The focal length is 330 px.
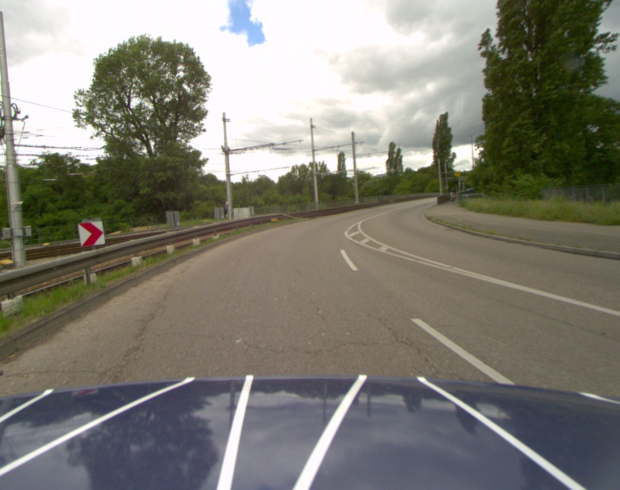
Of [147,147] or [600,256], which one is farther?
[147,147]

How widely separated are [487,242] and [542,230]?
297 centimetres

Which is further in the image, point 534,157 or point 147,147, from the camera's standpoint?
point 147,147

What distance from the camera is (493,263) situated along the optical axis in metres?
9.24

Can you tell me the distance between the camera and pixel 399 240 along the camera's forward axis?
1341 cm

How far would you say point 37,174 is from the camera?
40.2 metres

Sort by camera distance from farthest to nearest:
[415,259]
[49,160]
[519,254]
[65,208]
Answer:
[65,208]
[49,160]
[519,254]
[415,259]

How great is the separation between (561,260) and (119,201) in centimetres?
4043

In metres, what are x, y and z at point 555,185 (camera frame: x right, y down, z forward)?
(14.91, -3.91, 23.83)

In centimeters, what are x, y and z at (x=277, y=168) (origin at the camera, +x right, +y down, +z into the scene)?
(-322, -714, 3074)

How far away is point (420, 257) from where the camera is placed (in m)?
10.1

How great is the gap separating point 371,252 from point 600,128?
28.3 meters

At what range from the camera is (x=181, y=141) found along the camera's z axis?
41.9 metres

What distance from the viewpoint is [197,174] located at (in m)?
40.8

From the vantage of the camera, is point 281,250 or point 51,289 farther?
point 281,250

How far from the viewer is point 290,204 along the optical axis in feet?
141

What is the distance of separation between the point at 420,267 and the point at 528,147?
78.3 ft

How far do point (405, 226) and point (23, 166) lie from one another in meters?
19.0

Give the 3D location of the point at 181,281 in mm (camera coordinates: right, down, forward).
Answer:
(-2887, 820, 7156)

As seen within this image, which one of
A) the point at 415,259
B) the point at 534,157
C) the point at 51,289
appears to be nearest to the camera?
the point at 51,289

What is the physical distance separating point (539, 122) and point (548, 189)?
29.6 feet

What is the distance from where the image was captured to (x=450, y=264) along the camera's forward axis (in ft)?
29.3

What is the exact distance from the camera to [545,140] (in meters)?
26.5
